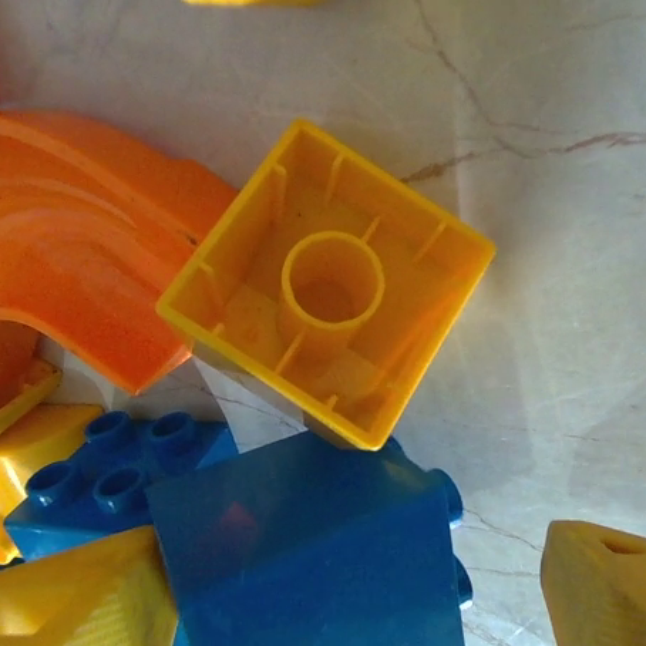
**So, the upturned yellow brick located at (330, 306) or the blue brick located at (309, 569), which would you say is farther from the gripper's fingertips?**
The upturned yellow brick.

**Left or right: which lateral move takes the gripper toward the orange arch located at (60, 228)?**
Left.

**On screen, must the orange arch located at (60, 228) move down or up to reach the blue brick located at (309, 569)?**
Down.

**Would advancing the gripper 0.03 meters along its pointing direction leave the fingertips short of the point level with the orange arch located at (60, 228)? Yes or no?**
No.

